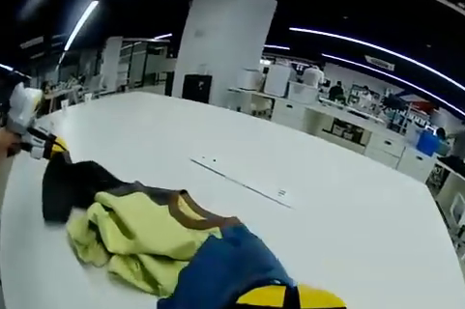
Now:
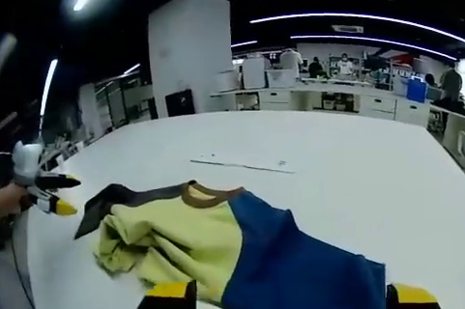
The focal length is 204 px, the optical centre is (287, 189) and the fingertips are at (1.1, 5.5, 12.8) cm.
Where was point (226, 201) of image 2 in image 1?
[217, 227]
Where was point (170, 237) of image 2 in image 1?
[149, 247]
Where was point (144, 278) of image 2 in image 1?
[114, 283]
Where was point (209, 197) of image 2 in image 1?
[199, 217]
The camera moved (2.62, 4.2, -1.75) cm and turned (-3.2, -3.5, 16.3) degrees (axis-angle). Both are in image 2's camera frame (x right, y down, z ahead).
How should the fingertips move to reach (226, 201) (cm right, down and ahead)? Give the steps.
In image 1: (217, 227)
Lens distortion: too large to triangulate
Estimated depth: about 32.8 cm
Right of the camera: about -10.1 cm
Down from the camera: about 2.0 cm
Offset = (right, down, depth) - fingertips = (-10.1, 2.0, 32.8) - (1.1, 5.5, 12.8) = (-11.2, -3.5, 20.0) cm
Between the fingers? no
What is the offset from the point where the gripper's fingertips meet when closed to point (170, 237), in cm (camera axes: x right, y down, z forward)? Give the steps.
In image 1: (149, 247)
Lens distortion: too large to triangulate
Estimated depth: about 22.6 cm
Right of the camera: about -15.0 cm
Down from the camera: about 6.1 cm
Offset = (right, down, depth) - fingertips = (-15.0, 6.1, 22.6) - (1.1, 5.5, 12.8) = (-16.1, 0.6, 9.8) cm
Between the fingers? no
